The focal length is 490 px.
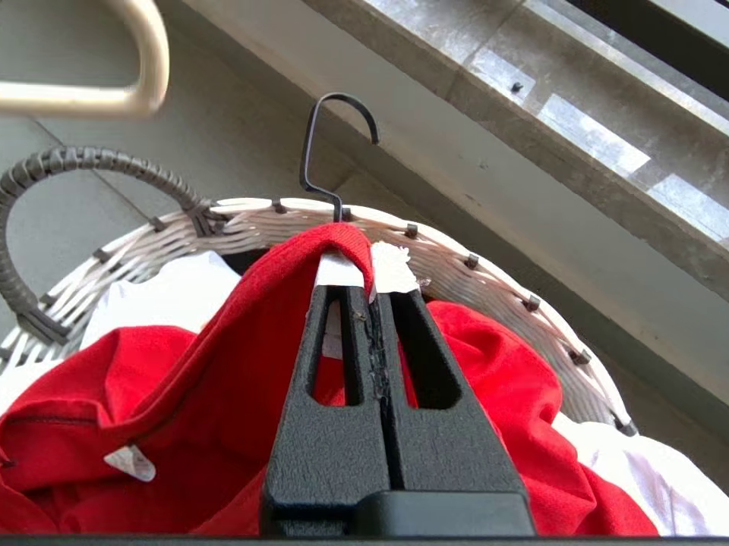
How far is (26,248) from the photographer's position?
63.2 centimetres

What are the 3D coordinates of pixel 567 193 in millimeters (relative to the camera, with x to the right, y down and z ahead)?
(177, -70, 453)

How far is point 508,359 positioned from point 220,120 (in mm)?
588

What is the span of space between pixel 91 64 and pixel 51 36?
9.0 cm

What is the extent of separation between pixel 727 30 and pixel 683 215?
12.8 centimetres

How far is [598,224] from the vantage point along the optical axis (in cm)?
45.4

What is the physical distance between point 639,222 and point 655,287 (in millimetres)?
90

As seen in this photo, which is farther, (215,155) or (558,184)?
(215,155)

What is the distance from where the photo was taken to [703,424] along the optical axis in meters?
0.586

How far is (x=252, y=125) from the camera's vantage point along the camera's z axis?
698 mm

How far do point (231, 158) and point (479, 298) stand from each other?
49.4 cm

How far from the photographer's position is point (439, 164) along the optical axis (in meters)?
0.569

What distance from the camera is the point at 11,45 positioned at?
72.3 centimetres

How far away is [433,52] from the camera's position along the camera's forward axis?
0.418 meters

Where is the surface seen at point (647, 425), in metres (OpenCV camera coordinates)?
(0.326, 0.177, 0.603)

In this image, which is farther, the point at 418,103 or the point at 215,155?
the point at 215,155

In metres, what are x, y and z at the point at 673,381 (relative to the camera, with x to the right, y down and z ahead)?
(0.334, 0.118, 0.566)

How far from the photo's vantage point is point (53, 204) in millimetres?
653

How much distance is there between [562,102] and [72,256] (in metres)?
0.603

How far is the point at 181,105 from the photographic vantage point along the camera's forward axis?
0.705 m

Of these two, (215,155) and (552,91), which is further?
(215,155)
